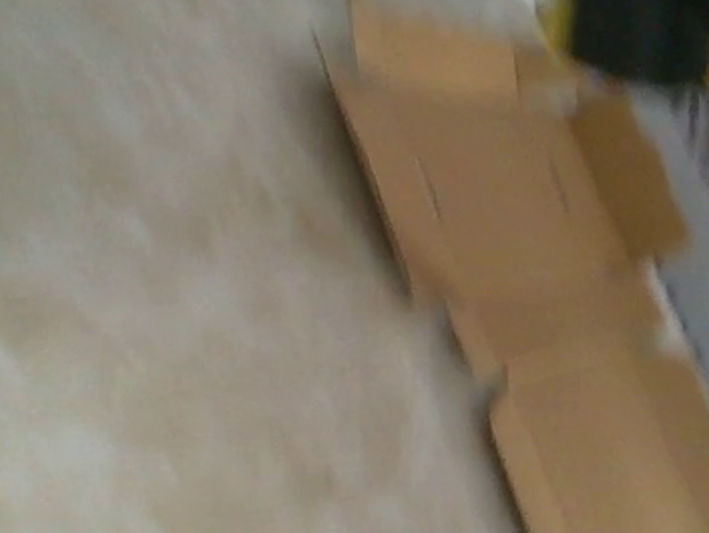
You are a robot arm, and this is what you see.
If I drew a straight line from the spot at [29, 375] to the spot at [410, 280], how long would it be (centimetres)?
20.7 centimetres

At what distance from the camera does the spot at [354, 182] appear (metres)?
0.451 metres

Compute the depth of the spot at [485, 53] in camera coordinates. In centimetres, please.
57.6 centimetres

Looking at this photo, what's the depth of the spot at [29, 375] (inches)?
11.5 inches

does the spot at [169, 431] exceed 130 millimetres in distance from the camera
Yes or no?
yes

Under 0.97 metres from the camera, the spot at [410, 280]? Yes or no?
yes

